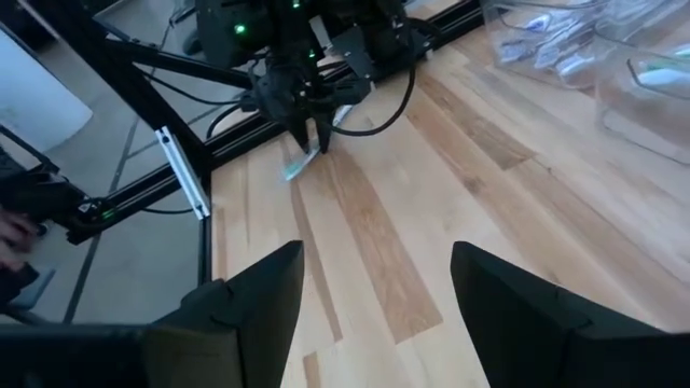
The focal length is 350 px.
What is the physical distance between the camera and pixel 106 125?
144.64 inches

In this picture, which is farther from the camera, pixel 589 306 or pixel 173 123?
pixel 173 123

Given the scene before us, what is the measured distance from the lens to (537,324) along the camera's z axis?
6.5cm

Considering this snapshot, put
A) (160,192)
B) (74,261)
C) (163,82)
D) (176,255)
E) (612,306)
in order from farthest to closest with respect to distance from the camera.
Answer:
(74,261), (176,255), (160,192), (163,82), (612,306)

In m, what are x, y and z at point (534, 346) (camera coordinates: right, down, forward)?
(0.036, 0.029, 0.067)

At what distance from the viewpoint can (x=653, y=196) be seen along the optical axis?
0.296 meters

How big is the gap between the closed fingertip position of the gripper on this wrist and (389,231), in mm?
275

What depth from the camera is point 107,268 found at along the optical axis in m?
2.074

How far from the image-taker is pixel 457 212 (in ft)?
1.188

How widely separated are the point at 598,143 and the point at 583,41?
17.0cm

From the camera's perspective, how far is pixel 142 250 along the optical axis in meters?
2.057

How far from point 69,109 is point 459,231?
459.4cm

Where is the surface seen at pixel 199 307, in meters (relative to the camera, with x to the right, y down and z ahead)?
(-0.027, 0.021, 0.064)

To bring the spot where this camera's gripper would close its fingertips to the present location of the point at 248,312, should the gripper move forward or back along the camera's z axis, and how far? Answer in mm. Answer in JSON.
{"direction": "back", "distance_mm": 46}

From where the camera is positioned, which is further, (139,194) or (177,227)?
(177,227)

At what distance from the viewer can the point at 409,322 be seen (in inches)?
12.15

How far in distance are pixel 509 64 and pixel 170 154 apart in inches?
19.87

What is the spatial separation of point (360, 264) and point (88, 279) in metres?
2.344

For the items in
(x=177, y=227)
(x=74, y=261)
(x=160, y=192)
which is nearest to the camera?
(x=160, y=192)

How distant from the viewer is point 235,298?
0.068m

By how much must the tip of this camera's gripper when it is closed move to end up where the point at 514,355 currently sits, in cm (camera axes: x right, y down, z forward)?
(2.5, 1.5, -3.6)

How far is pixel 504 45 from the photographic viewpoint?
1.533 feet

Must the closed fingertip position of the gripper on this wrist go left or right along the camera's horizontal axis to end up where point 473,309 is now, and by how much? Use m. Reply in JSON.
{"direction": "right", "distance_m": 0.023}

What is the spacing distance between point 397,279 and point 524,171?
0.570 feet

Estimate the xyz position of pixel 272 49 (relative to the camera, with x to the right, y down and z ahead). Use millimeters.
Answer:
(-86, -174, 413)

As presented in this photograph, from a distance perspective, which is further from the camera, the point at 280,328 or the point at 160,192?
the point at 160,192

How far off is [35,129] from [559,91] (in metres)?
4.582
